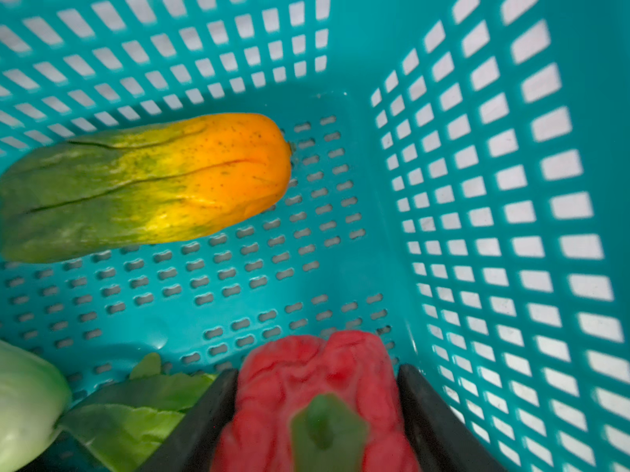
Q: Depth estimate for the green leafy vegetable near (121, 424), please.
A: Depth: 4.7 inches.
